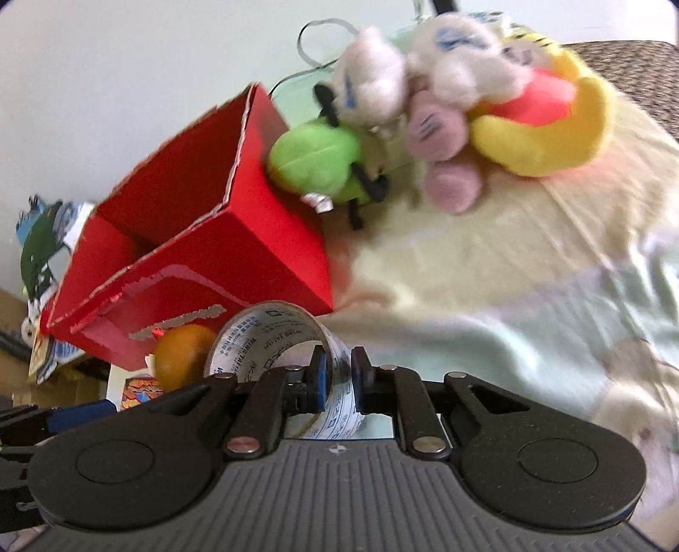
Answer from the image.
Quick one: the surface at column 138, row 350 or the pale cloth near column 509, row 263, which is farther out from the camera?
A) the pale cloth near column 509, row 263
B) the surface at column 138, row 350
B

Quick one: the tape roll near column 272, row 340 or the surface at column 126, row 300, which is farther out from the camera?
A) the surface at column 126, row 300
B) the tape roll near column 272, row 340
A

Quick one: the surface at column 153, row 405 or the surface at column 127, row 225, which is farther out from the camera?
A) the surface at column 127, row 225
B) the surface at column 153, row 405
A

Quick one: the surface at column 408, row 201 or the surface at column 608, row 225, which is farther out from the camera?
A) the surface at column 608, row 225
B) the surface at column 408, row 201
B

